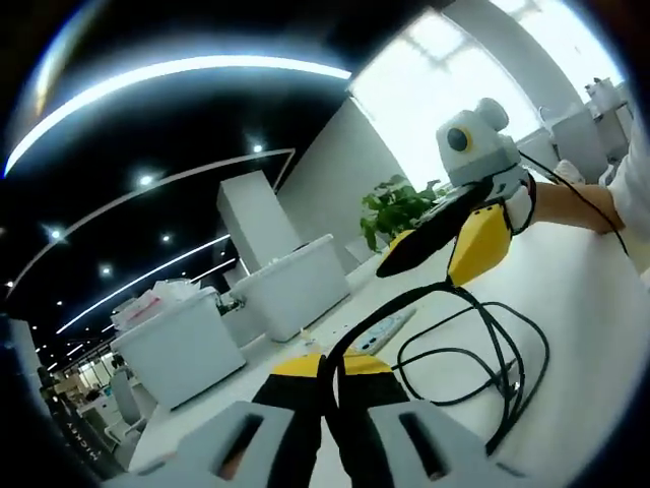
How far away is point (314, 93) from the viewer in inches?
94.31

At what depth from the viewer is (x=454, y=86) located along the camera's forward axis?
4.947ft

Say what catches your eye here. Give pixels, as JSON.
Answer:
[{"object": "cable", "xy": [477, 351]}, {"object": "white desk", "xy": [599, 336]}]

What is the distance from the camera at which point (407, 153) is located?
230.8 centimetres

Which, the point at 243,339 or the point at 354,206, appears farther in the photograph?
the point at 354,206

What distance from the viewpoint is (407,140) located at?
2237 mm

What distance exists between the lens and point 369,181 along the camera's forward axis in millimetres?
2848

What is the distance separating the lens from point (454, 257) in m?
0.11

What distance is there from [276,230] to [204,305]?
2586mm

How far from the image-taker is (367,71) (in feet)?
6.88

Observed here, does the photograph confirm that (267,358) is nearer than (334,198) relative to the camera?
Yes

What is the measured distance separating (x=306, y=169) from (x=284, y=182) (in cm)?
84.4

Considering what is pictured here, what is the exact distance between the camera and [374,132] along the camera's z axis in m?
2.47

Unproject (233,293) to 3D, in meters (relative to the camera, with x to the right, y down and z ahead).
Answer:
(-0.336, 0.152, 0.656)

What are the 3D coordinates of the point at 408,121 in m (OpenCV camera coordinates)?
(0.900, -1.499, 2.106)

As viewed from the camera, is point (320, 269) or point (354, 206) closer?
point (320, 269)

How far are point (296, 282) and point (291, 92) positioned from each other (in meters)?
2.66

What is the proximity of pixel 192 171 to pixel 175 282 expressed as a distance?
248.1cm
